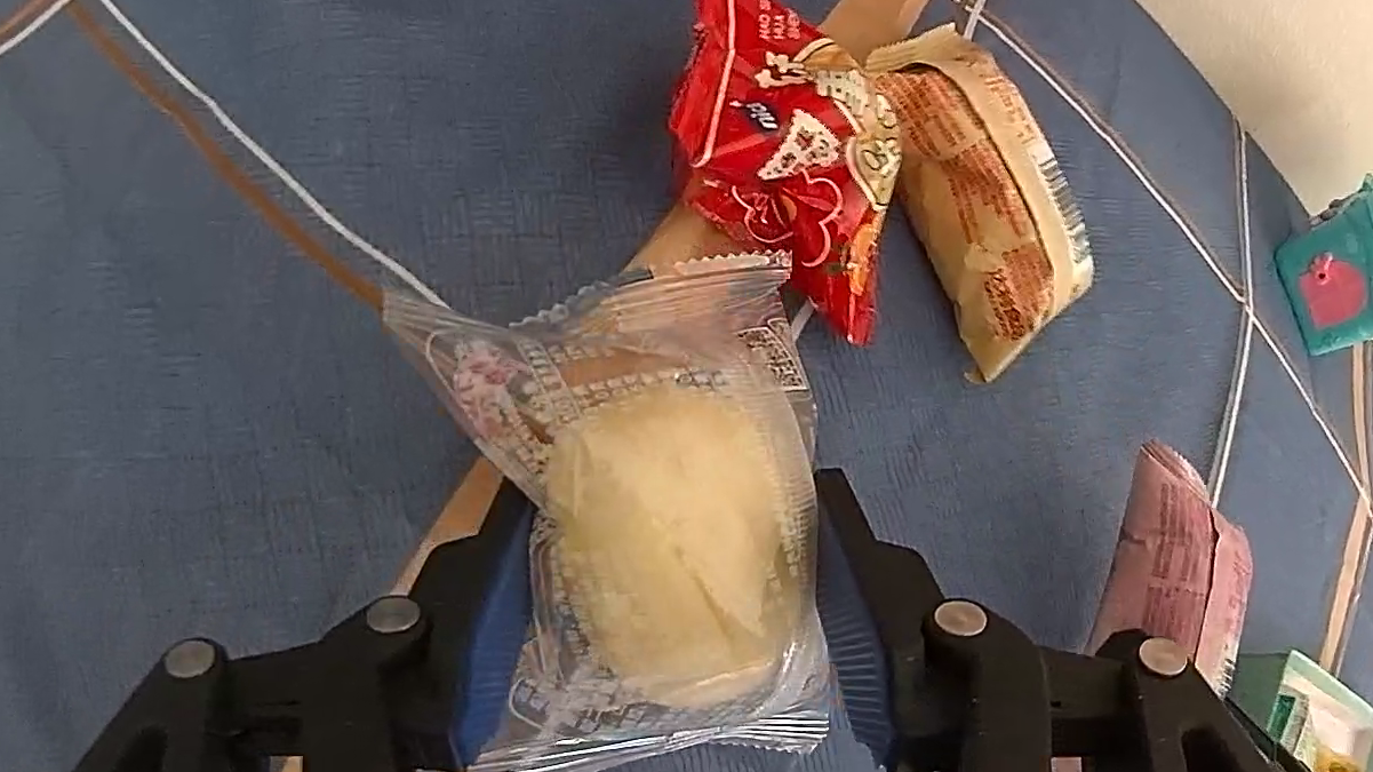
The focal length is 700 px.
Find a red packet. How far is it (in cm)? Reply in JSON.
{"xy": [784, 134], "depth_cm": 13.9}
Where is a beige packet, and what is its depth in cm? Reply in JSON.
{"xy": [995, 212], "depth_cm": 17.3}
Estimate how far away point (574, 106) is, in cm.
17.6
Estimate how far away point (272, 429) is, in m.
0.129
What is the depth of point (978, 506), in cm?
17.8
